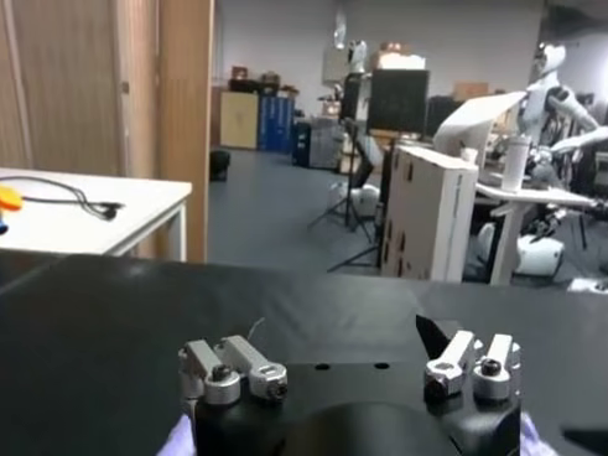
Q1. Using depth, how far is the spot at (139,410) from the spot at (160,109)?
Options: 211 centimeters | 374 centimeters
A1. 211 centimeters

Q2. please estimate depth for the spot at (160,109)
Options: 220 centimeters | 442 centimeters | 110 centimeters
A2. 220 centimeters

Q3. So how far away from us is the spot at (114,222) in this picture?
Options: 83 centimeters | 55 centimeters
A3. 83 centimeters

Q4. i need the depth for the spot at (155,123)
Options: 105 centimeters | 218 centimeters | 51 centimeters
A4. 218 centimeters

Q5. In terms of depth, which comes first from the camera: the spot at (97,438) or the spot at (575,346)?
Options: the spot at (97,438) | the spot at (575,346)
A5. the spot at (97,438)

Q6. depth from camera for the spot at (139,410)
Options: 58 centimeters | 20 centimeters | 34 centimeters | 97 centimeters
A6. 34 centimeters

